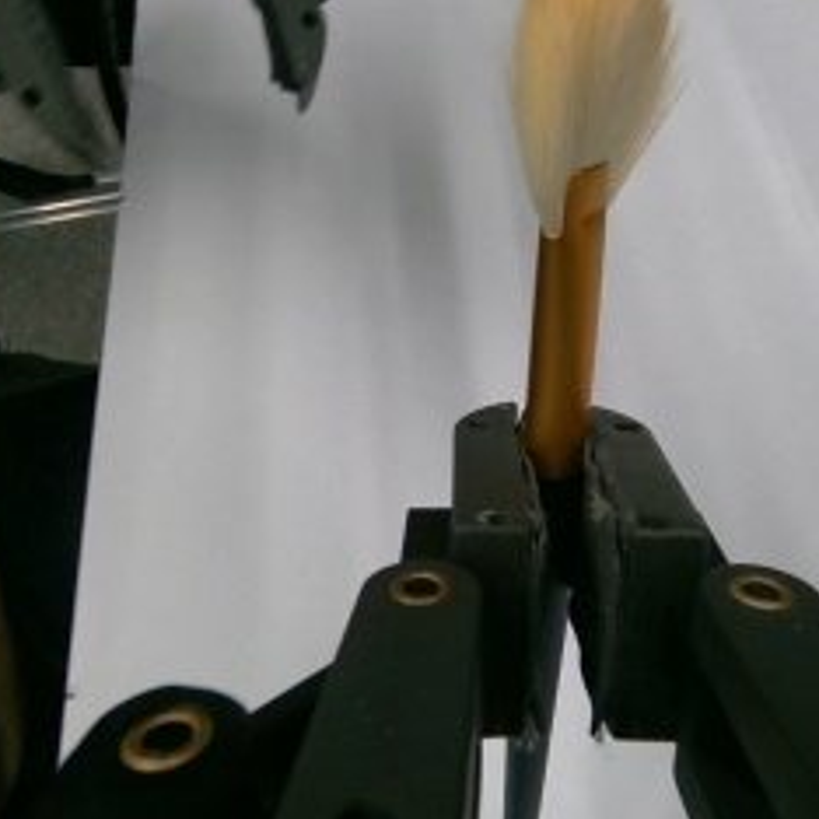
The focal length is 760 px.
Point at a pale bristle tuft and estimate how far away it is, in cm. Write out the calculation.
Location: (596, 43)
Endpoints: (516, 113), (663, 113)
Apparent size = 663 - 516 = 147 px
Real size ~ 1.6 cm
Depth = focal length * real size / apparent size = 760 * 1.6 / 147 = 8.3 cm
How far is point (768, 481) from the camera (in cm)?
23.3
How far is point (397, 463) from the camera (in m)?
0.25
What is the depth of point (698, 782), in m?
0.07
